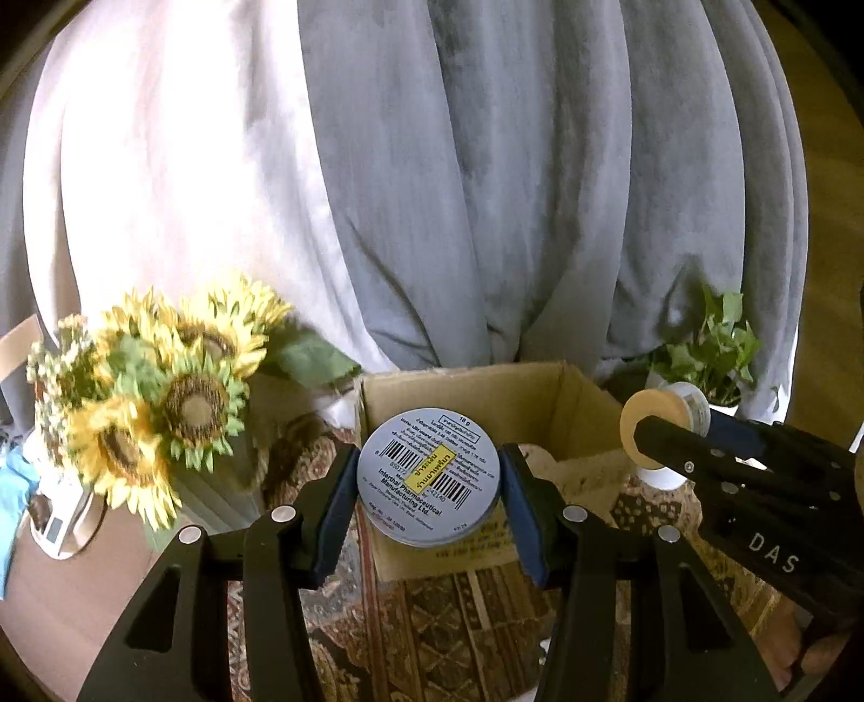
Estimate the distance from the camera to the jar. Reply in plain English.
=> The jar lies at roughly 13.1 cm from the camera.
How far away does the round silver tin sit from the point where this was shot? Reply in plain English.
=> From the lens, the round silver tin is about 10.1 cm away.
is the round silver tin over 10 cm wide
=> No
